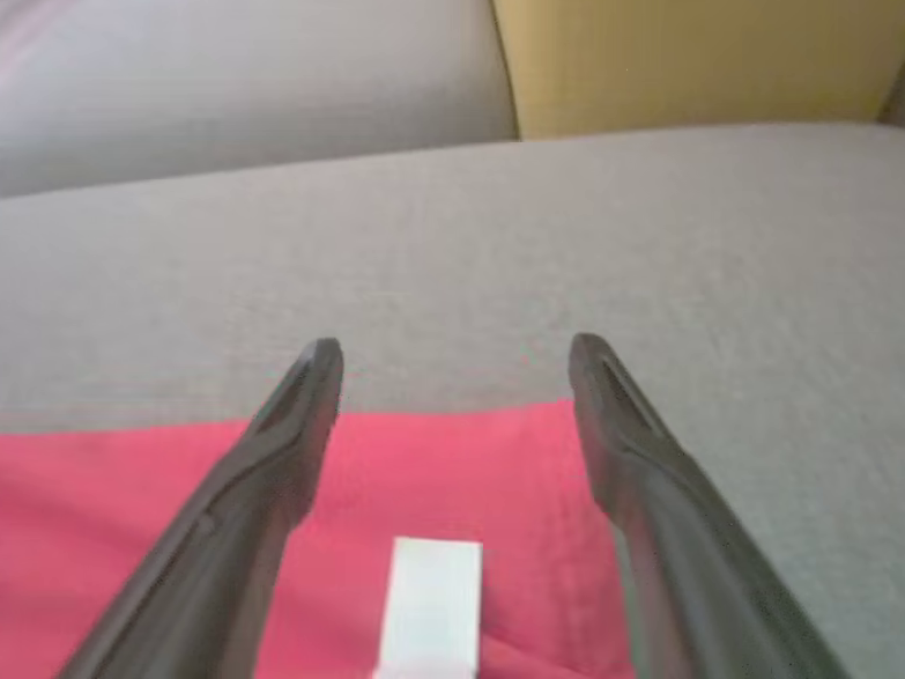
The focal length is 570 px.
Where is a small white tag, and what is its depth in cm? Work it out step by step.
Position in the image: (432, 602)
Edge pixels: (385, 607), (479, 611)
Size in the image = √((479 - 385)² + (611 - 607)²) = 94 px
Actual size ≈ 2.6 cm
Distance = focal length × actual size / size in the image = 570 × 2.6 / 94 = 15.8 cm
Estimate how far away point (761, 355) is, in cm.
23.4
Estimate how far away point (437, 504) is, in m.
0.177
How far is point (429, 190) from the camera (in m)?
0.340
